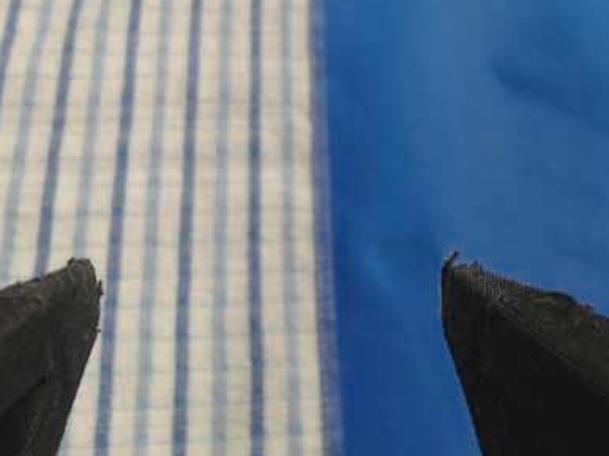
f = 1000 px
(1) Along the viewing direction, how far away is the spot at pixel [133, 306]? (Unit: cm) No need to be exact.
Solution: 34 cm.
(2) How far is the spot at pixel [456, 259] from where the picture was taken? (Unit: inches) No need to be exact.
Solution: 14 in.
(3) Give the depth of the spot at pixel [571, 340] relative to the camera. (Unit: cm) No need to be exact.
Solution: 12 cm.
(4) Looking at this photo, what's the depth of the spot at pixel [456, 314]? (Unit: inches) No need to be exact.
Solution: 6 in.
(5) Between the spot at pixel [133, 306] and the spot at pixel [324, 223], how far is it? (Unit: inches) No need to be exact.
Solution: 3 in.
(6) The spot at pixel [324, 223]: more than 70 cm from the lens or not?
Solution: No.
